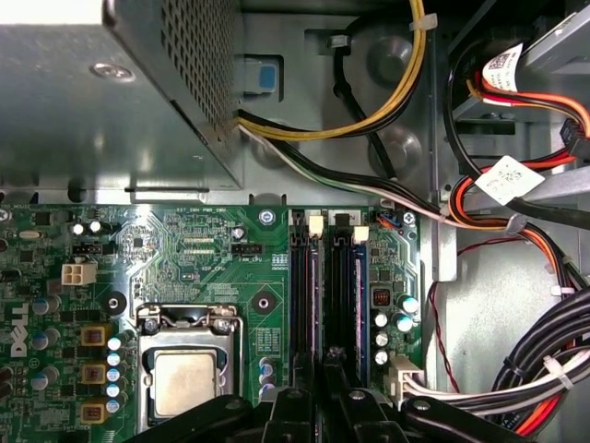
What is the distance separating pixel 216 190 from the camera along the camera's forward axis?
0.193 meters

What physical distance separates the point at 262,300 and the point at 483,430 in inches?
4.67

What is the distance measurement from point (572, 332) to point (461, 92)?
0.378ft

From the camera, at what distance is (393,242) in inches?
7.43

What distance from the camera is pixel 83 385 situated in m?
0.180

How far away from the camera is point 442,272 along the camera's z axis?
0.636ft

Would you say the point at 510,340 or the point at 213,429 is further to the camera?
the point at 510,340

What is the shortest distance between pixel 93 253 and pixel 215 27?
0.121 meters

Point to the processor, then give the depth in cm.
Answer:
[188,382], 17.7 cm

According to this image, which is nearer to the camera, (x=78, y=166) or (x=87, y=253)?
(x=78, y=166)

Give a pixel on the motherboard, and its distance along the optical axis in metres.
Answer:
(194, 267), 0.185 metres

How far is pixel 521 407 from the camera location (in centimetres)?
13.4

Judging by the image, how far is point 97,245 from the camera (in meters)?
0.176

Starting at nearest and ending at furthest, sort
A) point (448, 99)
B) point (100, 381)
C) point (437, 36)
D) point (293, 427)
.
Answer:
1. point (293, 427)
2. point (448, 99)
3. point (100, 381)
4. point (437, 36)

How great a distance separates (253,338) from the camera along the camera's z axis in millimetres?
184

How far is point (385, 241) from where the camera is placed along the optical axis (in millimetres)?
189

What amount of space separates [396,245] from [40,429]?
20.0 cm

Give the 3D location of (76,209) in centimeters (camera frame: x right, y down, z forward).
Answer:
(-11.0, -0.9, 18.4)

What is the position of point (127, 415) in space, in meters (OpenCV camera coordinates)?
(-0.083, 0.094, 0.180)
